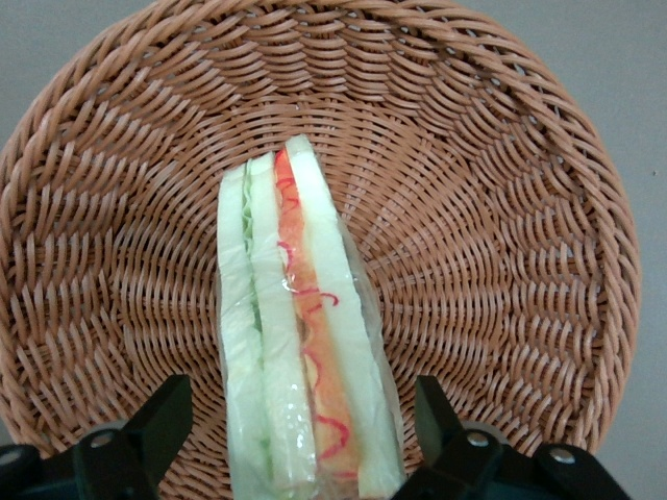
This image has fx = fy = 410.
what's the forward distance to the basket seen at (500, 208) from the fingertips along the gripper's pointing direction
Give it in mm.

60

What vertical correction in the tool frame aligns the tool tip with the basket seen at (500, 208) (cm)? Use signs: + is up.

6.8

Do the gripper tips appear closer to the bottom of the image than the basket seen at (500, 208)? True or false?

true

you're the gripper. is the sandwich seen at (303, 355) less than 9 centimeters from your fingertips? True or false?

true

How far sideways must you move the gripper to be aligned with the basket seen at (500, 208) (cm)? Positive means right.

9.9

